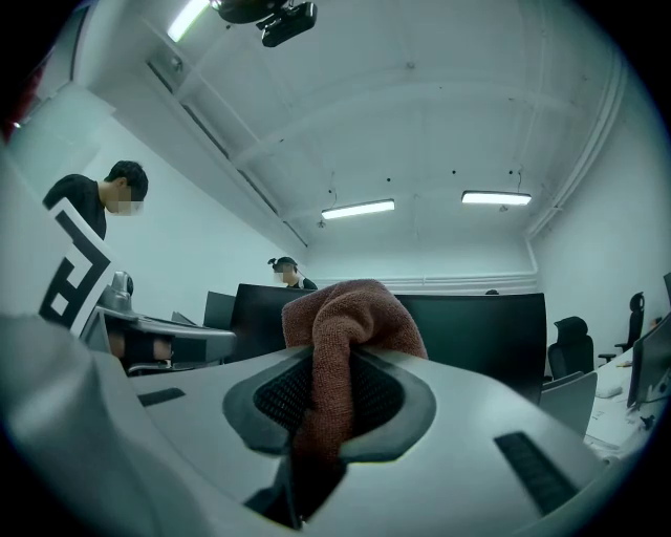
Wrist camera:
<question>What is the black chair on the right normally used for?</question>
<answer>Sitting at a desk</answer>
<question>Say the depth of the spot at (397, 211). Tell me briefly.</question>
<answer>Estimated at 2.82 metres.</answer>
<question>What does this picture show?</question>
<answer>A fisheye view of a white-walled office with desks, monitors and people, seen from a gripper holding a brown cloth.</answer>
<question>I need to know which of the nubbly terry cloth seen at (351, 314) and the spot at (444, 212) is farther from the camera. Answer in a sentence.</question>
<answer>The spot at (444, 212) is farther.</answer>
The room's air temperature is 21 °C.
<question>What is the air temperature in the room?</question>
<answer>The air temperature in the room is 21 °C.</answer>
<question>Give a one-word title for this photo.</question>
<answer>Workspace</answer>
